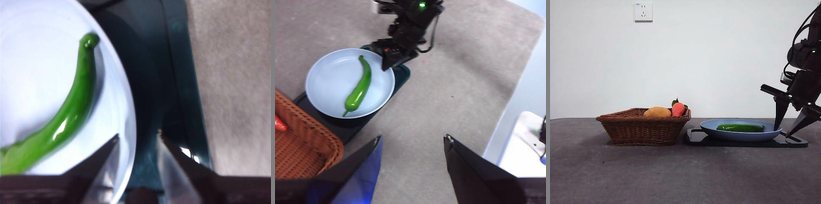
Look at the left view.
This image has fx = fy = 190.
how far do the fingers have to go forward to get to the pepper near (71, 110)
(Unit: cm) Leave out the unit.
1.2
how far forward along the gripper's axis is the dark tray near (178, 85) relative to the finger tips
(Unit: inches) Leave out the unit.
0.4
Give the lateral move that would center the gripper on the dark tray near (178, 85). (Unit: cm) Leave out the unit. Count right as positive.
2.7
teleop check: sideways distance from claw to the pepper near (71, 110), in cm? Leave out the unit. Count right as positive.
-4.9
